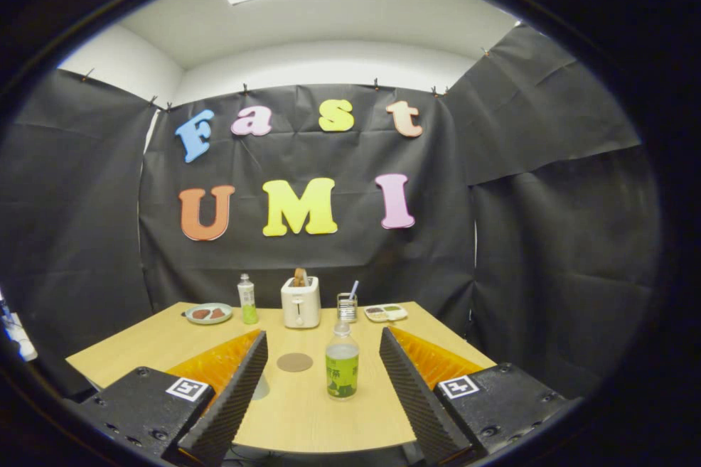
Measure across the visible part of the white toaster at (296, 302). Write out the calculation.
Actual span ~ 12.8 cm
Edges: (281, 304), (319, 301)
Span in pixels = sqrt((319 - 281)**2 + (304 - 301)**2) = 38 px
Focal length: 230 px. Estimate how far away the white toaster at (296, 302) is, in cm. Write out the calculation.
Distance from the camera = focal length * actual span / span in pixels = 230 * 12.8 / 38 = 77.5 cm
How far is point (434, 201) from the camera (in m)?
1.035
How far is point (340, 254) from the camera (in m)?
1.025
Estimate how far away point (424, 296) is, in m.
1.018
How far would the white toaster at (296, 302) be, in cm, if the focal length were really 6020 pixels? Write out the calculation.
Distance from the camera = focal length * actual span / span in pixels = 6020 * 12.8 / 38 = 2027.8 cm
